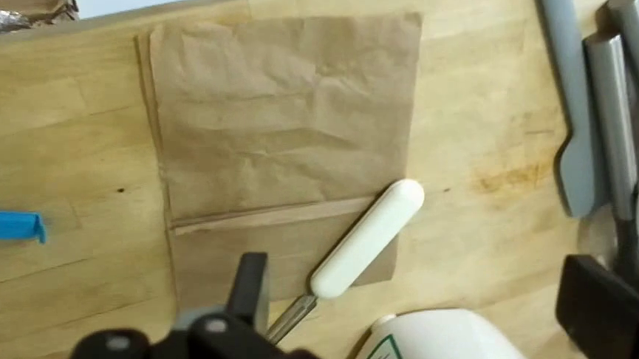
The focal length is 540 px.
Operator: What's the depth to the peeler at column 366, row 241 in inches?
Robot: 15.4 in
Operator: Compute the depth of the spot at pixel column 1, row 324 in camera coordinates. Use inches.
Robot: 13.9 in
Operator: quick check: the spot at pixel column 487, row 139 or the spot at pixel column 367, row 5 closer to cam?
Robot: The spot at pixel column 367, row 5
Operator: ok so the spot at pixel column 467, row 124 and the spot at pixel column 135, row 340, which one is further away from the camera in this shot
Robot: The spot at pixel column 467, row 124
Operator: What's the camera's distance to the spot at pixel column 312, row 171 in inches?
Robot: 14.4 in
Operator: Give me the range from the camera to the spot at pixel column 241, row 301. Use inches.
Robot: 4.9 in
